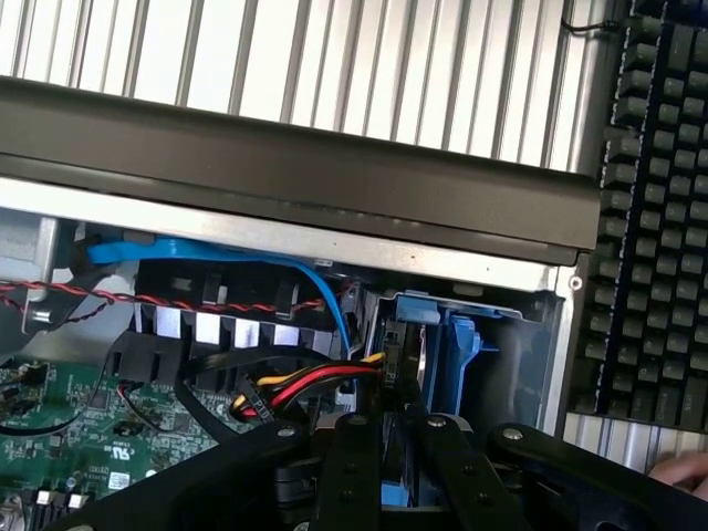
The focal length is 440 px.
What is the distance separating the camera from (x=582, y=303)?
161 mm

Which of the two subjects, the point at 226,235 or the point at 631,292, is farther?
the point at 631,292

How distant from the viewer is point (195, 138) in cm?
15.3

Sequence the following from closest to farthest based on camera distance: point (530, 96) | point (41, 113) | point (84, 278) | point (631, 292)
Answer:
point (41, 113) → point (84, 278) → point (631, 292) → point (530, 96)

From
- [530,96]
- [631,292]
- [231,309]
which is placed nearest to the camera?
[231,309]

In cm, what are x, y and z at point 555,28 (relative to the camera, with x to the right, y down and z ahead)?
(16.3, -19.5, 34.6)

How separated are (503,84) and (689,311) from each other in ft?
0.713

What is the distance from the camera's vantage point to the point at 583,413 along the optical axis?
0.307 meters

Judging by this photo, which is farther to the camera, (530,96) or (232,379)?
(530,96)

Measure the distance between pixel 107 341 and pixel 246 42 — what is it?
247 mm

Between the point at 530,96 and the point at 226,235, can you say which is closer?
the point at 226,235

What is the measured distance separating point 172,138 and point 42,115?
4.6 cm

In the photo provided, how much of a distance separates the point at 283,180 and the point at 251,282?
79 mm

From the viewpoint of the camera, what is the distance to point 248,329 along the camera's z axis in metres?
0.225

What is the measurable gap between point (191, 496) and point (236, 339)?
15.1 cm

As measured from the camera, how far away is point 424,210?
15.6 centimetres

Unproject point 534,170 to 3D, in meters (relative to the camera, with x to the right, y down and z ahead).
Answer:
(0.069, -0.038, 0.164)

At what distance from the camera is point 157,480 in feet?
0.268

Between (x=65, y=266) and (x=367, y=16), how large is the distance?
28.9 centimetres

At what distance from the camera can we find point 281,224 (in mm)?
155

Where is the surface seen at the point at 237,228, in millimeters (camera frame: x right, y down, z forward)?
(-41, -15, 154)

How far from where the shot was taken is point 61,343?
311 mm

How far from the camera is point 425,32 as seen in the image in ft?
1.120
